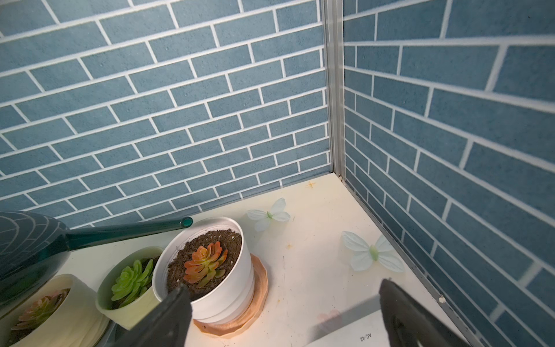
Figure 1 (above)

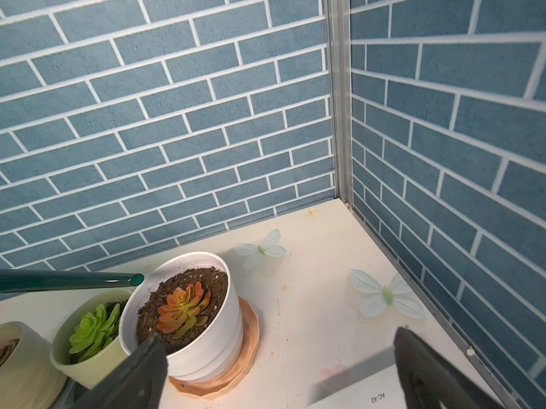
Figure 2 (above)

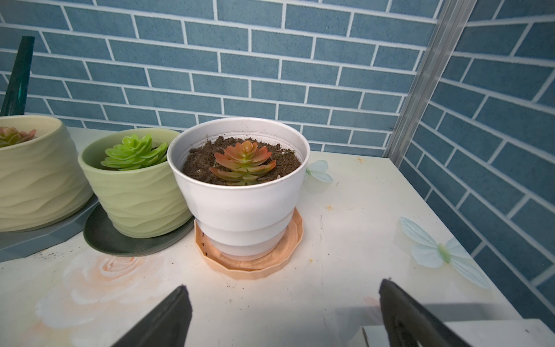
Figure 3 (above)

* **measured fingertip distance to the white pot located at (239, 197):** 7.0 cm
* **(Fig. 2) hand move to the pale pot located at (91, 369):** left: 21.5 cm; down: 19.2 cm; forward: 10.2 cm
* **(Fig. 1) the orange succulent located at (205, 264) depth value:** 28.0 cm
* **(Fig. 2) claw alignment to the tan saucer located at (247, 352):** left: 3.9 cm; down: 22.7 cm
